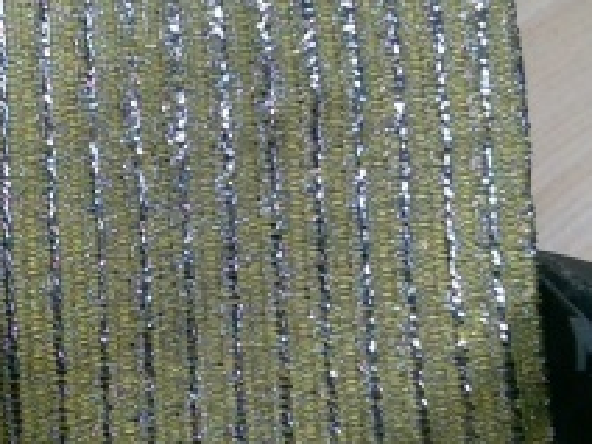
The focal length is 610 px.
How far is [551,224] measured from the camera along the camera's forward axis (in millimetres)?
165

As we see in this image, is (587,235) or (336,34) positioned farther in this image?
(587,235)

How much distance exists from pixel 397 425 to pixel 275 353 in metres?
0.018

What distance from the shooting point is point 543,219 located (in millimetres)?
165

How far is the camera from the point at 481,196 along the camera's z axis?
8.7 cm

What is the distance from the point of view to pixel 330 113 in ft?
0.277

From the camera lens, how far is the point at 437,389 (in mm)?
83

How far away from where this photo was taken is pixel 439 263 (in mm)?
85

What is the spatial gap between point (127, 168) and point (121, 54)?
0.052 ft

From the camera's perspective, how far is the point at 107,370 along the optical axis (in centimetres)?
7.7

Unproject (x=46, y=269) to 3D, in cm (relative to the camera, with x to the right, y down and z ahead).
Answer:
(-3.3, 0.6, 7.7)

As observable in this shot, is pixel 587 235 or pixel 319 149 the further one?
pixel 587 235

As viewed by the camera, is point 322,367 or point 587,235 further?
point 587,235

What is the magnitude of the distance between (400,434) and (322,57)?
0.051m

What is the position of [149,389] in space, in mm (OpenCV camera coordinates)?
(-19, 22, 77)

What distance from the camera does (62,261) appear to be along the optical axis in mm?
77

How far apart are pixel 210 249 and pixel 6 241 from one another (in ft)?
0.090

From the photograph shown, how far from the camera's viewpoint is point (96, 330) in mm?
77

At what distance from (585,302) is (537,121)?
0.338 feet

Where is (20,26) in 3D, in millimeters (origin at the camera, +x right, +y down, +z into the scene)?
(-37, -27, 79)
